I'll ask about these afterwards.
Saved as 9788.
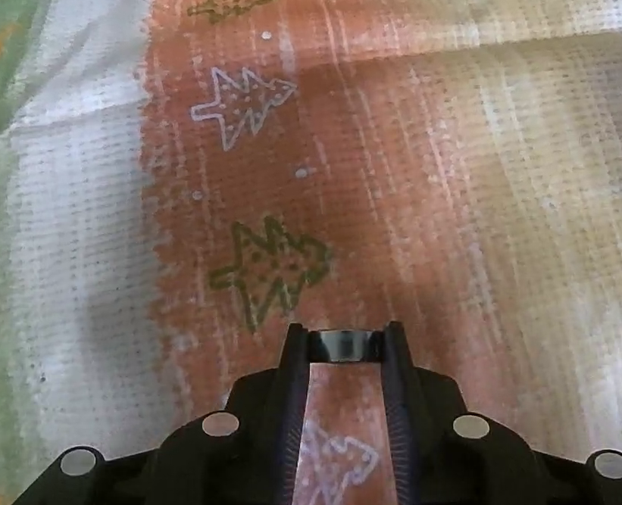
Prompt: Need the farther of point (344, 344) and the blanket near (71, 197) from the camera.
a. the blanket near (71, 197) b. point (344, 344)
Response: a. the blanket near (71, 197)

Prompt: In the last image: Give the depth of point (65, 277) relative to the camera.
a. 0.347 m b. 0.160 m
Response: b. 0.160 m

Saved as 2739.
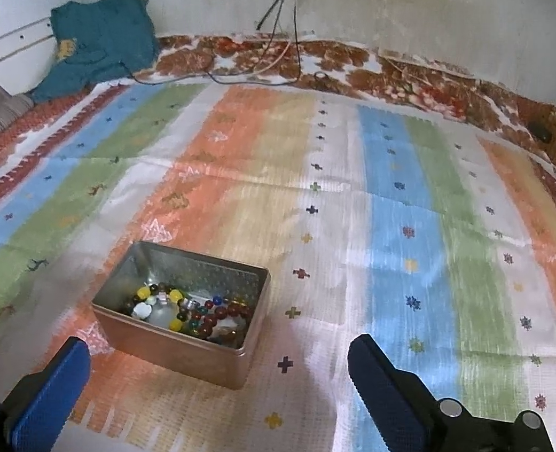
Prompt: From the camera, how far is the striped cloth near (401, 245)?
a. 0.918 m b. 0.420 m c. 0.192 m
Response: b. 0.420 m

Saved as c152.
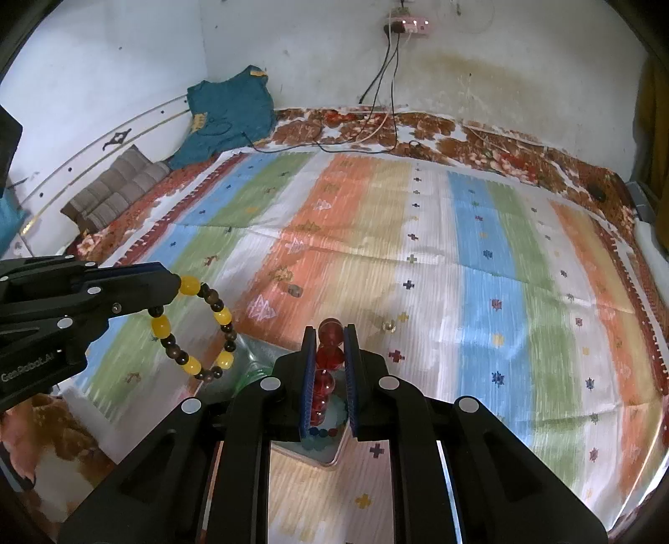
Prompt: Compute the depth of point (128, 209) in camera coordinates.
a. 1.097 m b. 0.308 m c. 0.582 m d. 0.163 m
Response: c. 0.582 m

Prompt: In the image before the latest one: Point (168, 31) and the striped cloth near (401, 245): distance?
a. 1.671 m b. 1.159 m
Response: b. 1.159 m

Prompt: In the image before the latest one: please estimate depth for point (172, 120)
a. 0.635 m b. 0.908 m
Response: a. 0.635 m

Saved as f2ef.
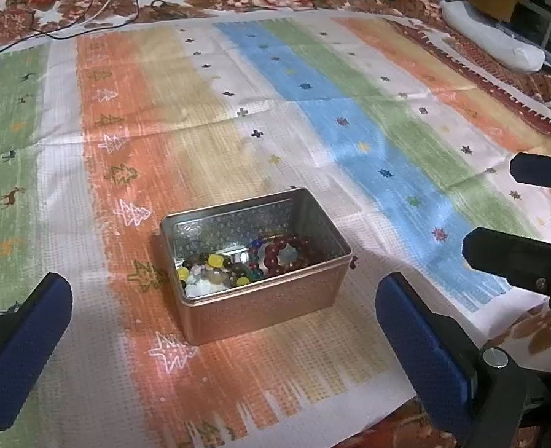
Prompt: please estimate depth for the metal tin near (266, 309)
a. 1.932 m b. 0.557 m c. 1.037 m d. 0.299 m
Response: d. 0.299 m

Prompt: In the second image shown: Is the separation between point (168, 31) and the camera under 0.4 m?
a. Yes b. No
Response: b. No

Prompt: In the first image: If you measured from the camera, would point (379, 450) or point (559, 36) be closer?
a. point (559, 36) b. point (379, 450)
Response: b. point (379, 450)

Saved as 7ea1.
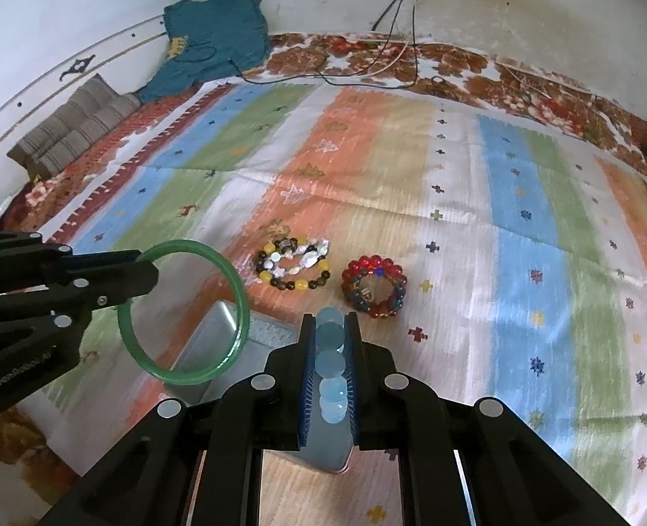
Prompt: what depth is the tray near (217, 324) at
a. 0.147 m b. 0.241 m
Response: b. 0.241 m

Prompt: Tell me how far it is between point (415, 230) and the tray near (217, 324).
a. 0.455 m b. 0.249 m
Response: b. 0.249 m

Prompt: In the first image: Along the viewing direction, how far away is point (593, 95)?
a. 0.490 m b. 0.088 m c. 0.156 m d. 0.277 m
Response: c. 0.156 m

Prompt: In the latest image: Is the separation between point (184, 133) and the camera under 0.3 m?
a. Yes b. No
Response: b. No

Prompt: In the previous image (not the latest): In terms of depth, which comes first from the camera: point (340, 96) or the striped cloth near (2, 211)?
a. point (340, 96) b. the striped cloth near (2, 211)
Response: b. the striped cloth near (2, 211)

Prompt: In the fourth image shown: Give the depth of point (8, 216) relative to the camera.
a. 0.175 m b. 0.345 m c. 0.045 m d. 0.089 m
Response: b. 0.345 m

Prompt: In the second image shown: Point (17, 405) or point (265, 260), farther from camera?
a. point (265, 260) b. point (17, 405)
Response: a. point (265, 260)

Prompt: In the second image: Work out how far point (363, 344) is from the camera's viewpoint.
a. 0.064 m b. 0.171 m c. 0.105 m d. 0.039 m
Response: c. 0.105 m

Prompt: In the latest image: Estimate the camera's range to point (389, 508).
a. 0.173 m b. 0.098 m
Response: a. 0.173 m

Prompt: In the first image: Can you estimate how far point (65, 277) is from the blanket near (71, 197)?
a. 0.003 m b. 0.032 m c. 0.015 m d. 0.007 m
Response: b. 0.032 m

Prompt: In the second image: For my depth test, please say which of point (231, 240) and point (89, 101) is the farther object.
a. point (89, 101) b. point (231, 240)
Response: a. point (89, 101)

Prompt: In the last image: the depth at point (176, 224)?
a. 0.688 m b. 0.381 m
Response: b. 0.381 m

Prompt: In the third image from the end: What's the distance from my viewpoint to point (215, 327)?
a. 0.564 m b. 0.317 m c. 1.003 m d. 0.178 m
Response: b. 0.317 m

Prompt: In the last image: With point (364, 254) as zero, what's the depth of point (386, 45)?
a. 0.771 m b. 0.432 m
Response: b. 0.432 m

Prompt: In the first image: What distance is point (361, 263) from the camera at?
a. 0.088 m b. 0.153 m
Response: b. 0.153 m

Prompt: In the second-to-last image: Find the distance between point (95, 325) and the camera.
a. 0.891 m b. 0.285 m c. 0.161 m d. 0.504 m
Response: b. 0.285 m

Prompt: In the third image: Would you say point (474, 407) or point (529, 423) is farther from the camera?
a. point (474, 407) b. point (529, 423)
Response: b. point (529, 423)

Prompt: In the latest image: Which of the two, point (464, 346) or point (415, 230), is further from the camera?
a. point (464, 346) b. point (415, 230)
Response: b. point (415, 230)

